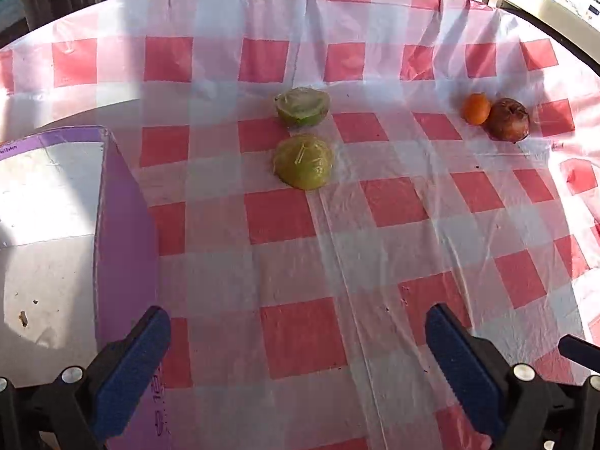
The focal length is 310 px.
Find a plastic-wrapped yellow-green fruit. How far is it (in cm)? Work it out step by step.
Pixel: (301, 161)
Endpoints: (274, 155), (331, 166)
Apparent size = √((331 − 274)² + (166 − 155)²) = 58 px
Real size ≈ 5.7 cm
Distance = focal length × real size ÷ apparent size = 310 × 5.7 ÷ 58 = 30.5 cm
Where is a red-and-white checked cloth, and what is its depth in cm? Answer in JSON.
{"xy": [318, 423], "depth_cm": 18.4}
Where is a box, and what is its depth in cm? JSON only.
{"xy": [32, 237], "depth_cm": 23.3}
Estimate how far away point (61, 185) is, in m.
0.201
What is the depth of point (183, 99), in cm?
32.7
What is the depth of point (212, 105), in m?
0.345
